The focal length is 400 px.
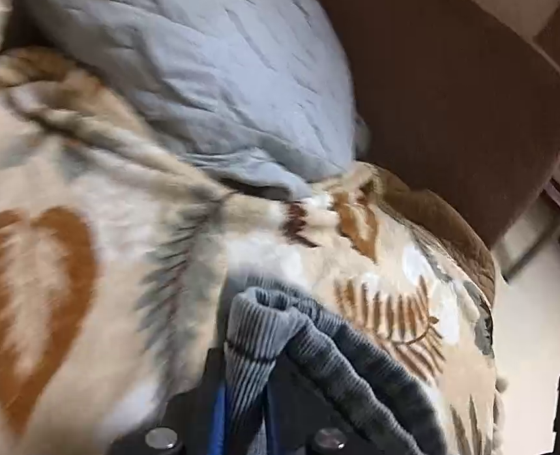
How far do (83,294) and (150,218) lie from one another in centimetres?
10.1

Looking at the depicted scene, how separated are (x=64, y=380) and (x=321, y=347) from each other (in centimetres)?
17.4

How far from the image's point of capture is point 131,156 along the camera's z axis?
340 millimetres

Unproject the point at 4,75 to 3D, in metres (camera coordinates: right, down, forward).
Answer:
(-0.290, -0.171, 0.336)

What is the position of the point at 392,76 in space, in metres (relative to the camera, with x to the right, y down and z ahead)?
(0.159, -0.211, 0.518)

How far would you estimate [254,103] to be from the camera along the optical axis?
39.2 centimetres

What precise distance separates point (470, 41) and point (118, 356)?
52.9 cm

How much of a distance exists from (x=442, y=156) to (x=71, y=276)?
49.6cm

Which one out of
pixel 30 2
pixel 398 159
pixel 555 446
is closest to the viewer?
pixel 555 446

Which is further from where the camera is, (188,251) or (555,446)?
(188,251)

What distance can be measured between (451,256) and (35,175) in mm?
516

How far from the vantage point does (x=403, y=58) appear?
1.641 ft

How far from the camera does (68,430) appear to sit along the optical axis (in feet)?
0.591

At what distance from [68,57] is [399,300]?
0.426m

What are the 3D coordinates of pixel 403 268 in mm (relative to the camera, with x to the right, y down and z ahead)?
(144, 46, 450)

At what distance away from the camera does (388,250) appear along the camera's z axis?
0.463m

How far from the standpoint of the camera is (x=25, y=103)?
339mm

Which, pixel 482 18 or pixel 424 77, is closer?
pixel 482 18

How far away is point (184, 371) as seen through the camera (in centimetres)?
24.6

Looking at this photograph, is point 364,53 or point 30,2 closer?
point 30,2

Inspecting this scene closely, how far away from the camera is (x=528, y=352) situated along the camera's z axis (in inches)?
60.37

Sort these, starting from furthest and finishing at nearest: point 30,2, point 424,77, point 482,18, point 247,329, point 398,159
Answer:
1. point 398,159
2. point 424,77
3. point 482,18
4. point 30,2
5. point 247,329

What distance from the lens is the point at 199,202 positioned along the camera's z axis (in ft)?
1.140
